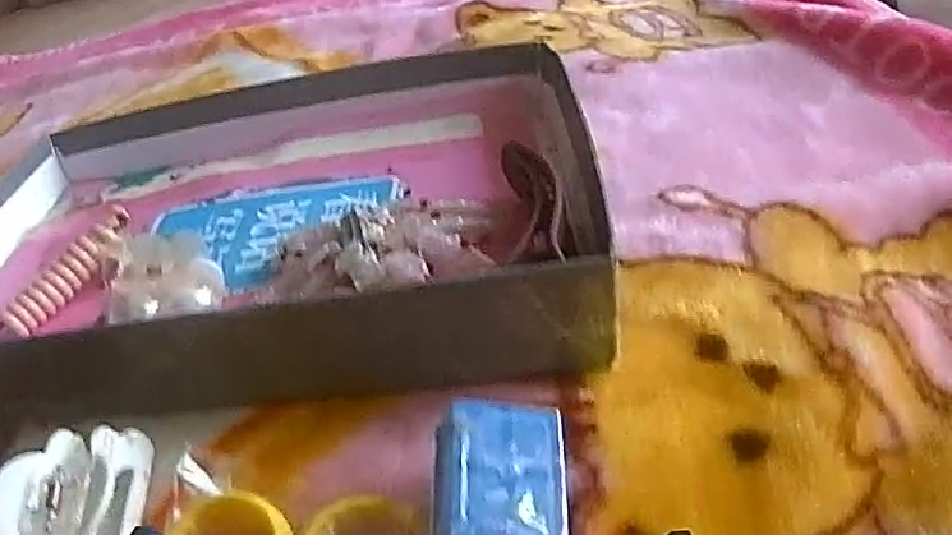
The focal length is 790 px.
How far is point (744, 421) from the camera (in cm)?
21.2
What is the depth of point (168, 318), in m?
0.233
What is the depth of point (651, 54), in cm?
45.7
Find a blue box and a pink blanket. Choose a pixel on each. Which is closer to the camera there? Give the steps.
Blue box: pixel (499, 459), depth ≈ 18.5 cm
Pink blanket: pixel (946, 383), depth ≈ 20.5 cm
Compare the depths: 18.5 < 20.5
Answer: blue box
